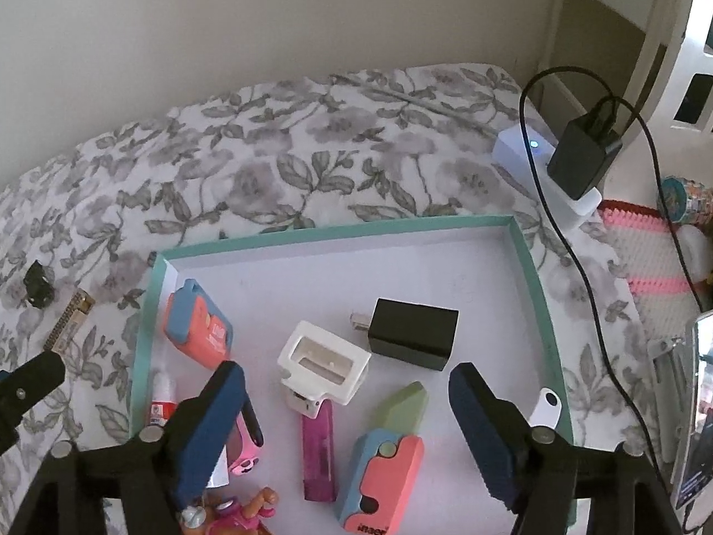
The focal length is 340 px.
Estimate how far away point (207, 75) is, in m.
0.421
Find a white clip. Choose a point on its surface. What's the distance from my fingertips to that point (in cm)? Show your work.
Where the fingertips would meet: at (346, 368), depth: about 12.9 cm
White clip: at (320, 365), depth: about 20.1 cm
Ahead = object depth - fingertip depth = 20.1 - 12.9 = 7.2 cm
Right of the fingertips: about -1.5 cm
Down from the fingertips: about 1.8 cm
Distance = sqrt(ahead^2 + right^2 + down^2) = sqrt(7.2^2 + (-1.5)^2 + 1.8^2) = 7.6 cm
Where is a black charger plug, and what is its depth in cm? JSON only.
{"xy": [587, 148], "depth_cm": 19.9}
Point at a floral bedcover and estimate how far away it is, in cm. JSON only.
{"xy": [366, 145], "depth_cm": 32.7}
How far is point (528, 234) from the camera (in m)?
0.263
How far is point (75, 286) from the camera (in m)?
0.289
